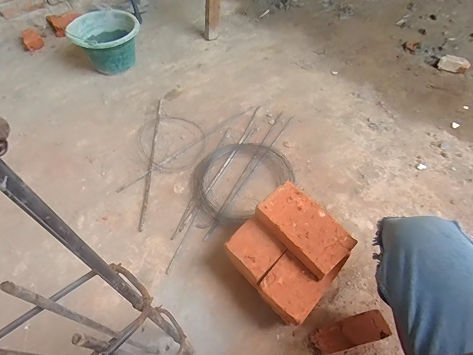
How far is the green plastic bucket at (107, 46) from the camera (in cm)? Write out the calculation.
Edges: (65, 30), (139, 30)
Actual span ≈ 30.6 cm
Apparent span = 139 − 65 = 74 px
Focal length ≈ 290 px
Depth = focal length × actual span ÷ apparent span = 290 × 30.6 ÷ 74 = 119.9 cm
